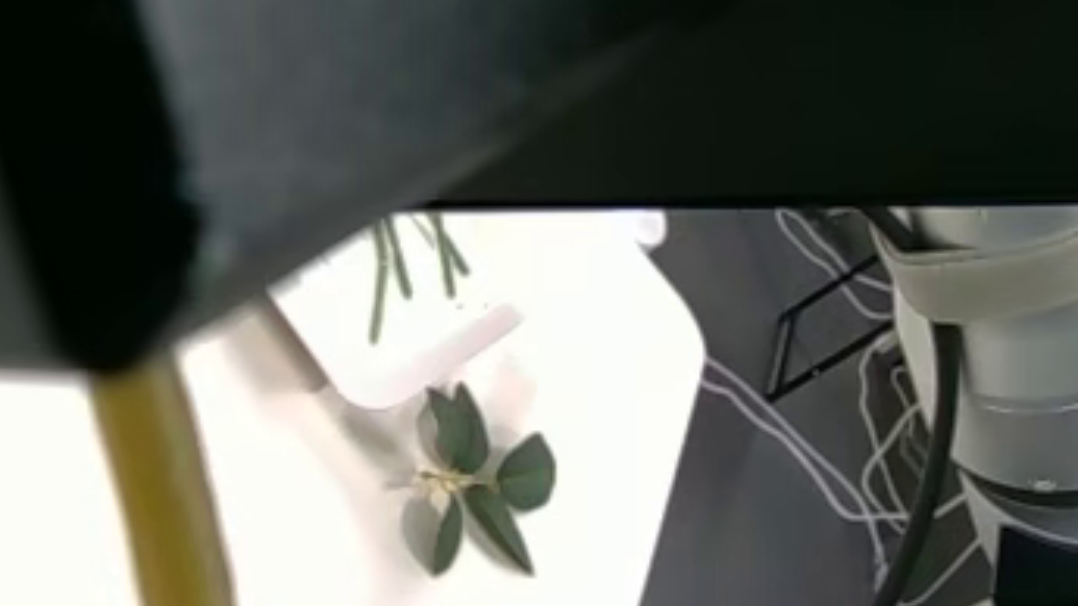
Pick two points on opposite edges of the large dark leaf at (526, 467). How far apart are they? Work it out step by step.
Actual span: about 4.1 cm
Edges: (526, 438), (526, 510)
Apparent span = 510 - 438 = 72 px
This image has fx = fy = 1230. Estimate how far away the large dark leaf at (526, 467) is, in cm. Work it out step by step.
Depth = focal length * actual span / apparent span = 1230 * 4.1 / 72 = 70.0 cm
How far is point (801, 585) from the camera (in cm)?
270.3
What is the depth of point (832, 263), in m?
4.190
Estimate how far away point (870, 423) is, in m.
3.630
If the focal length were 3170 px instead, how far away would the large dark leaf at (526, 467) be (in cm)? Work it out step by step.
Depth = focal length * actual span / apparent span = 3170 * 4.1 / 72 = 180.5 cm
